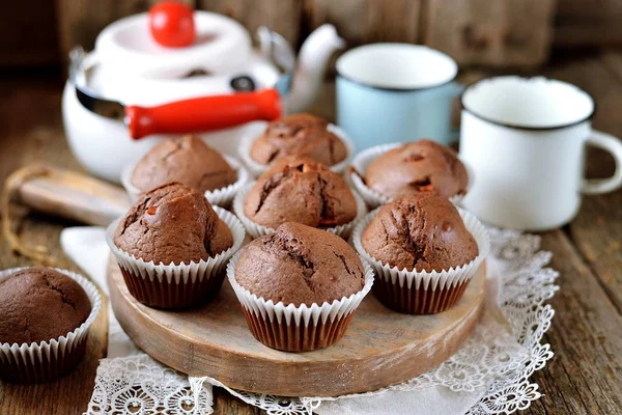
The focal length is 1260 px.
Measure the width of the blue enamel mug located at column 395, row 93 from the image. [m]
0.092 meters
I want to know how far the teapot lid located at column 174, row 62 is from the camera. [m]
0.882 meters
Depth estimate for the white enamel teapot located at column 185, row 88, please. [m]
0.880 meters
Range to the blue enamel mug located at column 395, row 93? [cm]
90.8 centimeters
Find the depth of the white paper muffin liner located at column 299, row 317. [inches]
27.7 inches
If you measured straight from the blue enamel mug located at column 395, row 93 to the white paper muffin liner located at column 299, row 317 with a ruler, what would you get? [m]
0.260 meters
